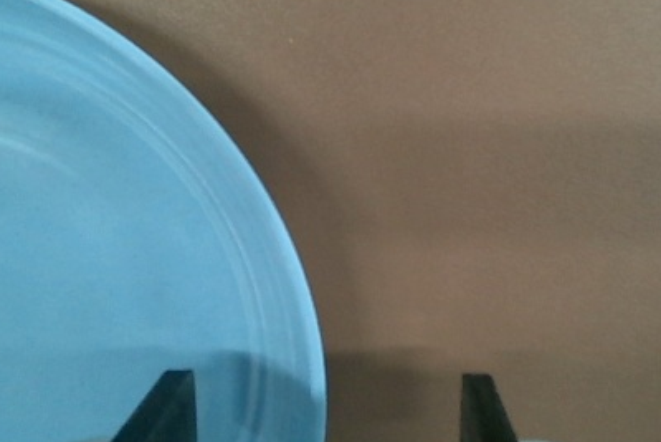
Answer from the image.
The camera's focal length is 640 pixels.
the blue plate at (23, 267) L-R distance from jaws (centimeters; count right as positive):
-8
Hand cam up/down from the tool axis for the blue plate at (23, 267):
up
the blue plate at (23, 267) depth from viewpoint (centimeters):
16
